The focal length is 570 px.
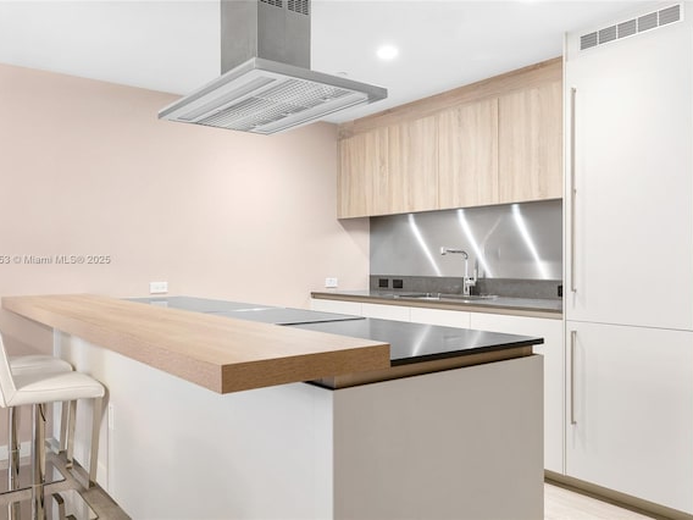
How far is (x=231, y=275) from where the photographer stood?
4.56 meters

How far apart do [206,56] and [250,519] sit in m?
2.78

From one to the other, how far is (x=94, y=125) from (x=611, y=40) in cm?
325

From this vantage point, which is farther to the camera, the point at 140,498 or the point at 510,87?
the point at 510,87

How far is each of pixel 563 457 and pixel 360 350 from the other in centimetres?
227

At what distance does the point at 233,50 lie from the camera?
2.54 m

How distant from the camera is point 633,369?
2.85 metres

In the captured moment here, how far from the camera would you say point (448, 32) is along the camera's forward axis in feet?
10.3

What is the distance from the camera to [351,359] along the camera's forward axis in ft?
4.53

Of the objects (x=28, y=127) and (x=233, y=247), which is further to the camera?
(x=233, y=247)

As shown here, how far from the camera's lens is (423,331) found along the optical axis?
80.8 inches

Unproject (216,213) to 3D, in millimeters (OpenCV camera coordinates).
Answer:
(-1015, -367, 4480)

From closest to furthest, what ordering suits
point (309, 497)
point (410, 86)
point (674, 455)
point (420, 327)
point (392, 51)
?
point (309, 497), point (420, 327), point (674, 455), point (392, 51), point (410, 86)

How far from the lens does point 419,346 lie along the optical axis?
67.2 inches

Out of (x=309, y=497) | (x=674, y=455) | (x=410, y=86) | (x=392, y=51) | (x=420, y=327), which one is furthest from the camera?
(x=410, y=86)

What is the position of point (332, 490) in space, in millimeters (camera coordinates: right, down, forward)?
(-34, 550, 1373)

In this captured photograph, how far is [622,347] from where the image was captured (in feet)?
9.52

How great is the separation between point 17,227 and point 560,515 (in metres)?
3.56

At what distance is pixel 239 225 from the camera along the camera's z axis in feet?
15.1

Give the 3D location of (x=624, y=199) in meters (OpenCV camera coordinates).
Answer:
(1.40, -0.31, 2.91)

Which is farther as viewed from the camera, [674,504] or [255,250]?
[255,250]

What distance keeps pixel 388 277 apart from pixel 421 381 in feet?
12.1

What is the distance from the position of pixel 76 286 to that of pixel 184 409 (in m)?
2.13
